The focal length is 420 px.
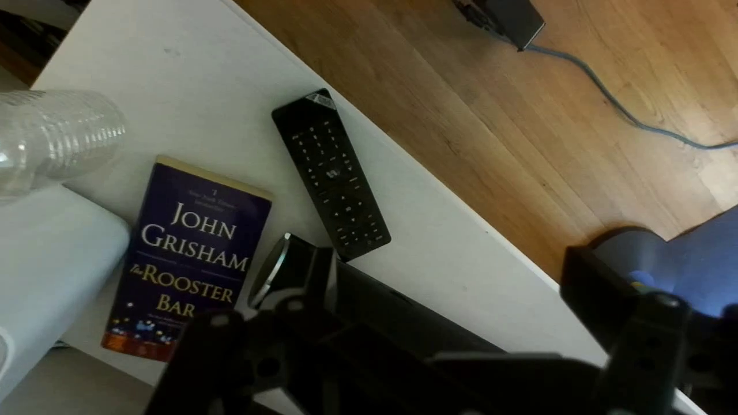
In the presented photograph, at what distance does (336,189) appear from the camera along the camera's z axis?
39.5 cm

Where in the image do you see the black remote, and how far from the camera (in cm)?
[331,172], 38.9 cm

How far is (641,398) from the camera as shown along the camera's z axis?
0.073 m

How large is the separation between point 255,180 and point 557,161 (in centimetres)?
98.3

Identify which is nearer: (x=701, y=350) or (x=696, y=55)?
(x=701, y=350)

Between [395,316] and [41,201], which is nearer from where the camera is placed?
[41,201]

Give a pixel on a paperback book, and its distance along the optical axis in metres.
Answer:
(191, 253), 0.386 metres

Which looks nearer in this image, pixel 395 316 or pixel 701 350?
pixel 701 350

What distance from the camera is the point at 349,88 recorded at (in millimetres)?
1035

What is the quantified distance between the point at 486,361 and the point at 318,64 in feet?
3.283

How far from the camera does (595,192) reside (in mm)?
1205

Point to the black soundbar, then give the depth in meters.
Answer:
(391, 311), 0.416 meters

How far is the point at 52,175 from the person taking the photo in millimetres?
265

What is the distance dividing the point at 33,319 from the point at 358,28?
0.909 meters

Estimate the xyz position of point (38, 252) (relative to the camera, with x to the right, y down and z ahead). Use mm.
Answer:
(-222, 28, 282)

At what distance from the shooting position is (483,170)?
1.143 m

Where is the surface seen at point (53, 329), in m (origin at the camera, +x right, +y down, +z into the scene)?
(-0.216, 0.081, 0.287)

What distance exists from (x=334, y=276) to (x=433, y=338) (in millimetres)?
315

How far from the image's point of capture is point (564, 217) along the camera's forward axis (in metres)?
1.218

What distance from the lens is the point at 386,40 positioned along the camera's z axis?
100.8 cm
